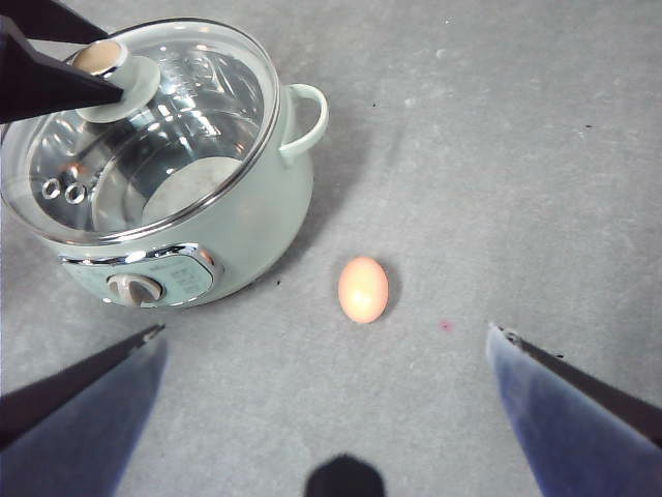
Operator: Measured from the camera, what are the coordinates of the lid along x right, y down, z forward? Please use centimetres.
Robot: (-18.6, -11.8, 45.2)
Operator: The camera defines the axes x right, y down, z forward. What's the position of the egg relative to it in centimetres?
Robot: (1.9, 3.5, 38.5)
